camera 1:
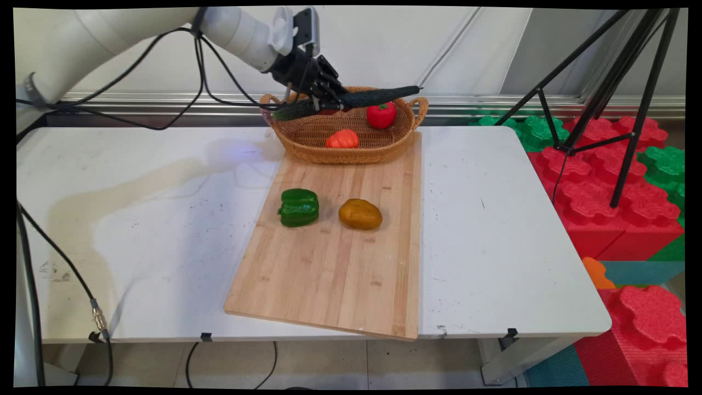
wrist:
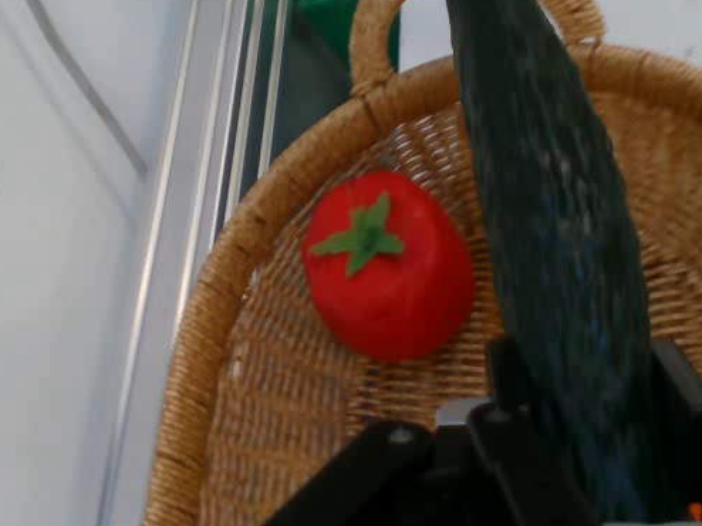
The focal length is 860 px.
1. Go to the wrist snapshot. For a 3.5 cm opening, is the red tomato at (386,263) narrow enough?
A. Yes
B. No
B.
